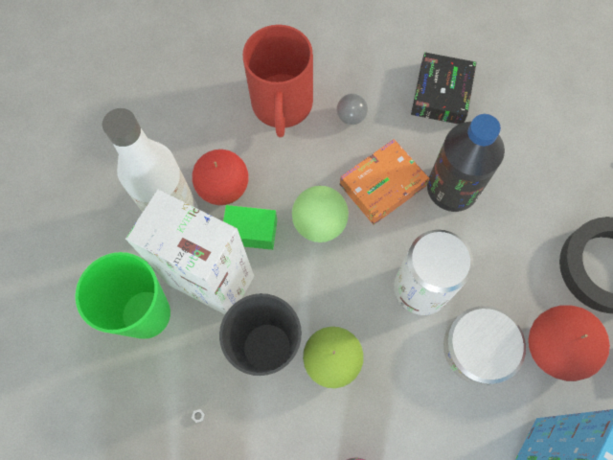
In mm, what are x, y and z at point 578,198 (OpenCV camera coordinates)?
(338, -39, 767)

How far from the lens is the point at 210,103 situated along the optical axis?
0.82 m

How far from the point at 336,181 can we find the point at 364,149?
0.06 meters

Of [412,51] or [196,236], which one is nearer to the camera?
[196,236]

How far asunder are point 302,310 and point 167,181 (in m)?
0.22

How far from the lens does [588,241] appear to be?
74.9 cm

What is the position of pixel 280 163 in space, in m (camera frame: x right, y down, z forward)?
(-0.034, -0.085, 0.788)

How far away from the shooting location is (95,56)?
84.5cm

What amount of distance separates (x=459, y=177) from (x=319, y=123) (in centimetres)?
21.5

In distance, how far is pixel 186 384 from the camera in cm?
70.0

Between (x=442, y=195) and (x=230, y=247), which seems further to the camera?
(x=442, y=195)

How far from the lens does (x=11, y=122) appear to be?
2.667 ft

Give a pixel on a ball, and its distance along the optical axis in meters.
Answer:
(351, 108), 0.770 meters

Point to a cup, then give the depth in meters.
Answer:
[260,334], 0.713 meters

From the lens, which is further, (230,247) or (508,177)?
(508,177)

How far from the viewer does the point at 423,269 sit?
0.61m

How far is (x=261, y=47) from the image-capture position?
76.0cm

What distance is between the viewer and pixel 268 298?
63.7 cm

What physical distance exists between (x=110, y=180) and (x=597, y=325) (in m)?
0.59
